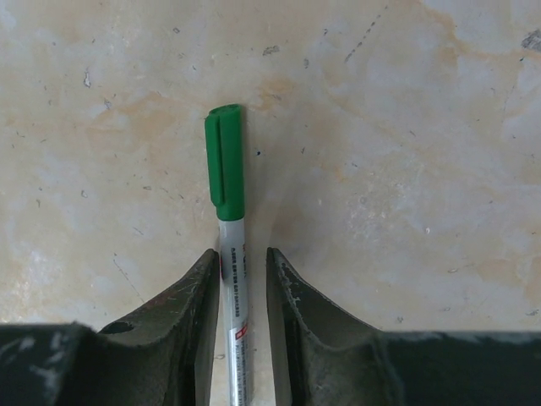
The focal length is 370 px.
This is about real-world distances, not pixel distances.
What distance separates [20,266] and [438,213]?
0.184 metres

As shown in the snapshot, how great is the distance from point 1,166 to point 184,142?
8.3cm

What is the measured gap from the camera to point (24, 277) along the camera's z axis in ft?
0.544

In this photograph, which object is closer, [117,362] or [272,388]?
[117,362]

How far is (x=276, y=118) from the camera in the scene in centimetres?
13.6

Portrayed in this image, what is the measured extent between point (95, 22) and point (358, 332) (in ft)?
0.449

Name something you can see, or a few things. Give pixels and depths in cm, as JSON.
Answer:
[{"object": "green cap", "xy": [232, 211], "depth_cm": 14.0}]

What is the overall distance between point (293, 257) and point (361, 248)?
0.027 metres

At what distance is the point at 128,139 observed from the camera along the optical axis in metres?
0.143

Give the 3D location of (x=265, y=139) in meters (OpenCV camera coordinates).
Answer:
(-0.002, -0.024, 0.138)

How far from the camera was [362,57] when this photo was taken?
127 millimetres

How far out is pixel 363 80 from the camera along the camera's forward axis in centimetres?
13.0

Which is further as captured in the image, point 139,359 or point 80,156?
point 80,156

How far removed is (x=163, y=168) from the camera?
14.5 cm

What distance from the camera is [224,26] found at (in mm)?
128

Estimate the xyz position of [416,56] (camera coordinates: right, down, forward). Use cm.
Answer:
(4.9, -5.0, 12.6)

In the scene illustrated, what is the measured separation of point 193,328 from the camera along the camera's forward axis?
0.080m
